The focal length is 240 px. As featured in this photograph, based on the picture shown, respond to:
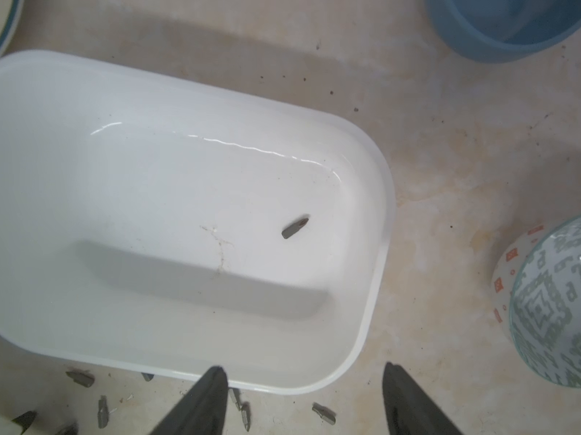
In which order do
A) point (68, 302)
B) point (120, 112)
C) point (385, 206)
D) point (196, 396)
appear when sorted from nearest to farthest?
point (196, 396) < point (385, 206) < point (68, 302) < point (120, 112)

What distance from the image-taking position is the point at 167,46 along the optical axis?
0.660 ft

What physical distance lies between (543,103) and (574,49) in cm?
4.2

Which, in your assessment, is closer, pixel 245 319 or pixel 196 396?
pixel 196 396

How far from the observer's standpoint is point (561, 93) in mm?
187

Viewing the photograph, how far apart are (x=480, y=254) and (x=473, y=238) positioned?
15 millimetres

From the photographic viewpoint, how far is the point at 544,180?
19.4 centimetres

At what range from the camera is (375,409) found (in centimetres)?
22.4

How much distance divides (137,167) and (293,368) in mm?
191

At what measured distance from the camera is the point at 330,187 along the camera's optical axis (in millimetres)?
203

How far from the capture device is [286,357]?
6.97 inches

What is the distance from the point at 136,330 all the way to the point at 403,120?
25.1 centimetres

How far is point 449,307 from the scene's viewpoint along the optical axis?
0.210 meters

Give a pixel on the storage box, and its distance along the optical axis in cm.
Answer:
(37, 188), 17.1 cm

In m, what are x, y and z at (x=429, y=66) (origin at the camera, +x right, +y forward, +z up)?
(0.111, 0.191, 0.112)

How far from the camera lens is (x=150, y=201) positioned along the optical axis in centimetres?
21.3

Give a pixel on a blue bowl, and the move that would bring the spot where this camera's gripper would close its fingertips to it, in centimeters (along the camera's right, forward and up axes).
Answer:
(510, 30), offset (16.3, 9.0, 18.9)

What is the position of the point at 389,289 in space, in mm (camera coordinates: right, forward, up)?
(90, 211, -61)
